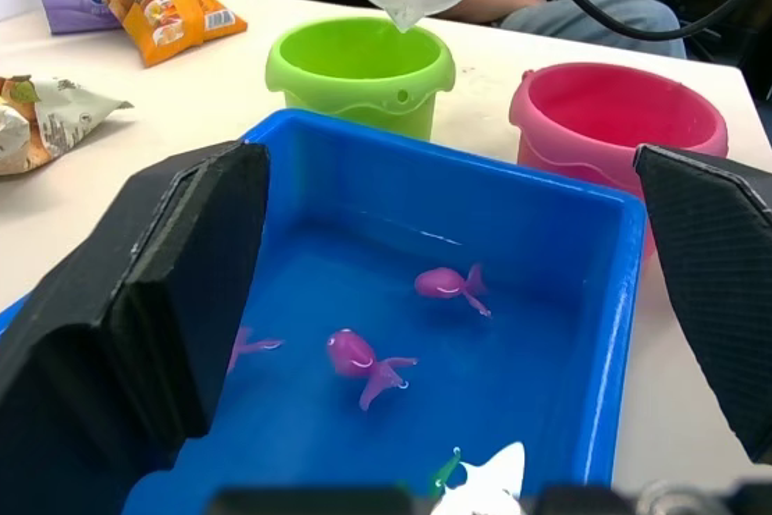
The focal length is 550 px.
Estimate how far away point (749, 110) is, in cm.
50.7
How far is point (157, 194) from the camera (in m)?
0.069
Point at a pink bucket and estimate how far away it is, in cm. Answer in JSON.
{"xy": [593, 106], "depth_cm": 38.1}
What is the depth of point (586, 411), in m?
0.176
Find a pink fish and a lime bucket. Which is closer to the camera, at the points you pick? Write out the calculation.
Pink fish: pixel (441, 283), depth ≈ 28.3 cm
Lime bucket: pixel (345, 84), depth ≈ 32.6 cm
Depths: 28.3 < 32.6
Answer: pink fish
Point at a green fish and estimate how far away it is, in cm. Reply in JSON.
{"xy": [444, 473], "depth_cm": 21.3}
